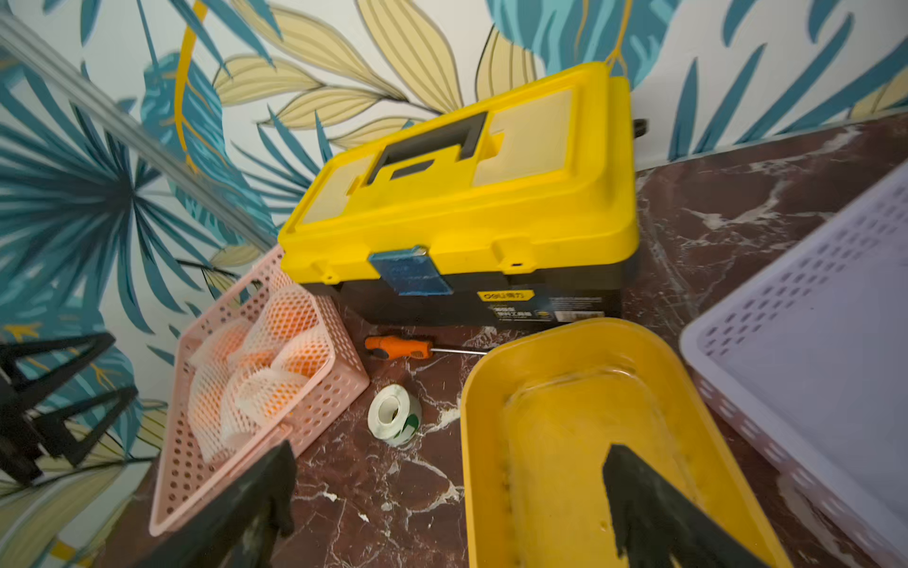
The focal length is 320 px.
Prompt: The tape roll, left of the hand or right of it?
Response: left

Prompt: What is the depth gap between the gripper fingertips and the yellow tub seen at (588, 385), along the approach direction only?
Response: ~0.16 m

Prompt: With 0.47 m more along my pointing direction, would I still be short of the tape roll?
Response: no

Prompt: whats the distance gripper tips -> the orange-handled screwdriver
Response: ~0.32 m

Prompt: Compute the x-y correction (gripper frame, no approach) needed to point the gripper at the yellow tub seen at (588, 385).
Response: right 0.13 m and down 0.12 m

